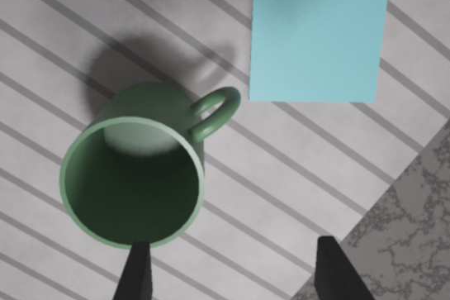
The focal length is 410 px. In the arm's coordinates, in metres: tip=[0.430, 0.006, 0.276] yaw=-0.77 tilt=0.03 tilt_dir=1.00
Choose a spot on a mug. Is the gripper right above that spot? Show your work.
Mug: at (142, 164)
Spot straight below the gripper: (214, 111)
Error right in the image: about -0.058 m
Error up in the image: about -0.042 m
Image right, in the arm's axes = (cos(yaw), sin(yaw)) = (cos(-0.77), sin(-0.77)) = (0.718, -0.696)
Image up, in the arm's axes = (-sin(yaw), cos(yaw)) = (0.696, 0.718)
Move = error right * image right + error up * image up = -0.058 * (0.718, -0.696) + (-0.042) * (0.696, 0.718) = (-0.071, 0.010) m
Target = tip + move = (0.430, 0.006) + (-0.071, 0.010) = (0.359, 0.016) m
Length of the move = sqrt((-0.071)^2 + 0.010^2) = 0.072 m
Lined up (within 0.02 m)? 0.072 >= 0.02, so no
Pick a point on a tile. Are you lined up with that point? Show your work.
Tile: at (316, 33)
Spot straight below the gripper: (214, 111)
Error right in the image: about 0.077 m
Error up in the image: about 0.060 m
Image right, in the arm's axes = (cos(yaw), sin(yaw)) = (cos(-0.77), sin(-0.77)) = (0.718, -0.696)
Image up, in the arm's axes = (-sin(yaw), cos(yaw)) = (0.696, 0.718)
Move = error right * image right + error up * image up = 0.077 * (0.718, -0.696) + 0.060 * (0.696, 0.718) = (0.097, -0.011) m
Target = tip + move = (0.430, 0.006) + (0.097, -0.011) = (0.527, -0.005) m
Length of the move = sqrt(0.097^2 + (-0.011)^2) = 0.098 m
Lined up (within 0.02 m)? 0.098 >= 0.02, so no
